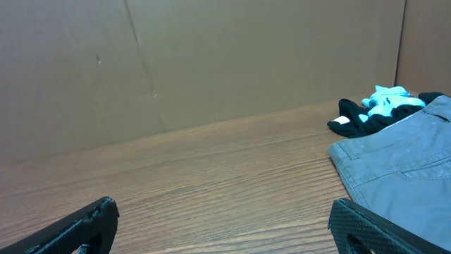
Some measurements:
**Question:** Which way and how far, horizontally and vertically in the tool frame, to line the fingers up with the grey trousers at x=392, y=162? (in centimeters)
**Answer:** right 24.1 centimetres / down 11.2 centimetres

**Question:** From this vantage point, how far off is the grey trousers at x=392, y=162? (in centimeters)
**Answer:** about 32.5 centimetres

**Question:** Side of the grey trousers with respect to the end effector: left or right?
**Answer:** right

